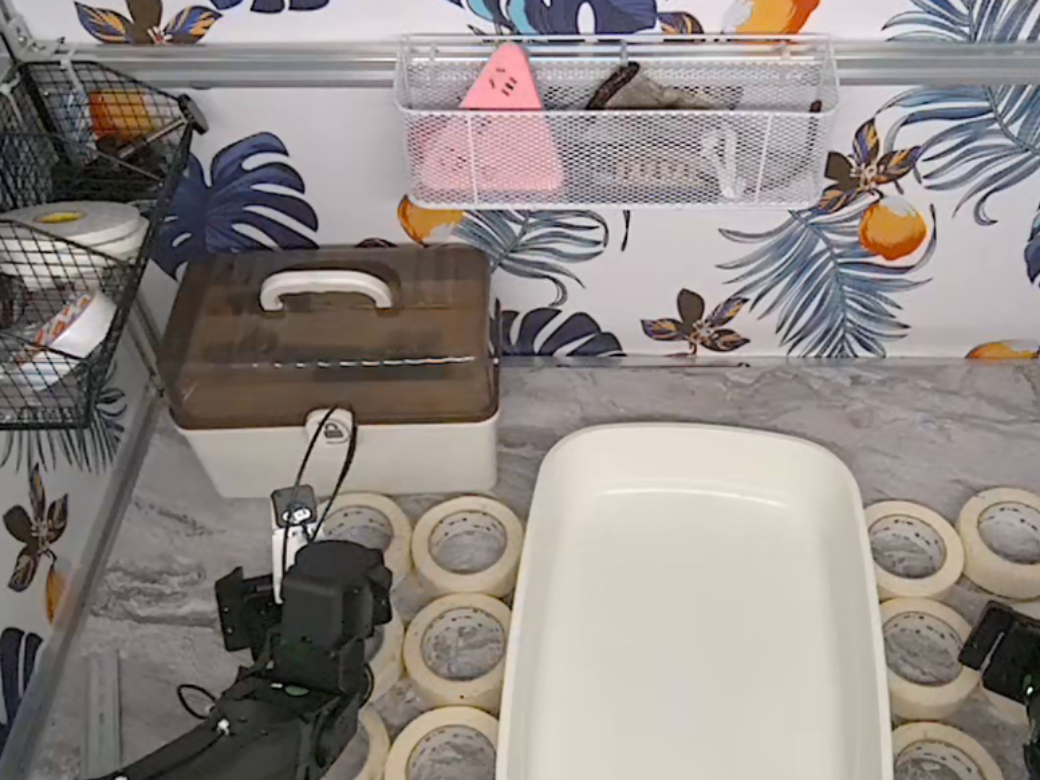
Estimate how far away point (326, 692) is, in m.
0.70
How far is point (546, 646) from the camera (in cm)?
97.4
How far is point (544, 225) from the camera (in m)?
1.12
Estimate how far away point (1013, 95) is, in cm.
99.3
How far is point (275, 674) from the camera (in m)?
0.72
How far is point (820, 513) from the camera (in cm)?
107.4
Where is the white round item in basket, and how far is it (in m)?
(54, 244), 0.804 m
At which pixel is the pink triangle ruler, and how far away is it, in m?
(499, 146), 0.886 m
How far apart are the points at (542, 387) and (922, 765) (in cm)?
59.8
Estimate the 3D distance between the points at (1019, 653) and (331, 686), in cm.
55.8
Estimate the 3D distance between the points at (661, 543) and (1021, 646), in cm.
37.0
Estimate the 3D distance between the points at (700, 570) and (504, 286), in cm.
41.1
